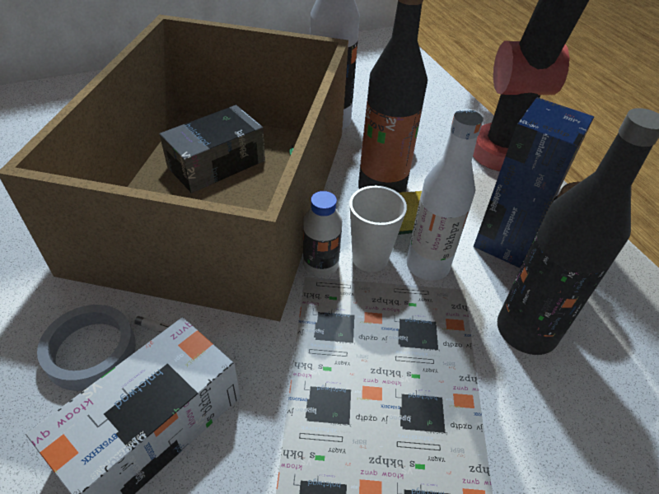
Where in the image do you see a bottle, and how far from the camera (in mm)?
[577, 243], 484 mm

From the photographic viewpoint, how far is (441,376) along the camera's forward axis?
1.939ft

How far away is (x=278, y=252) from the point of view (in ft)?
1.795

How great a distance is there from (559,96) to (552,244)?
6.472ft

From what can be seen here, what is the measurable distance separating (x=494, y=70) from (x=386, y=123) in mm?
232

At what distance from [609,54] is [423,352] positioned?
2.483m

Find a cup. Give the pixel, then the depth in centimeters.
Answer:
[375,235], 63.0 centimeters

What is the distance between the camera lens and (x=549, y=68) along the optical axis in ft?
2.398

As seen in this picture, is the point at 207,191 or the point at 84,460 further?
the point at 207,191

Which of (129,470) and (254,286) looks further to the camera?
(254,286)

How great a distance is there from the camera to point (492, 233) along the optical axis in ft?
2.288

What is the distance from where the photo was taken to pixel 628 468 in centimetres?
52.9

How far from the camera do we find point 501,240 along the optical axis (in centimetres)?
69.6

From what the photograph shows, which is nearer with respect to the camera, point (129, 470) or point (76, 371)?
point (129, 470)

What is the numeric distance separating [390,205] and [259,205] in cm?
20.6

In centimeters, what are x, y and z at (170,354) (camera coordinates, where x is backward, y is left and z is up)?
(-51.3, 15.7, -10.6)

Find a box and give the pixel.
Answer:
(138,414)

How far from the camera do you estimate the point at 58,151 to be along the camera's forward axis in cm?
61.3

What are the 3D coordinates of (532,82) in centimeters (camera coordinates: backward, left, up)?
(-74.1, -28.9, 23.4)

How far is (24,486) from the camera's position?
494 mm
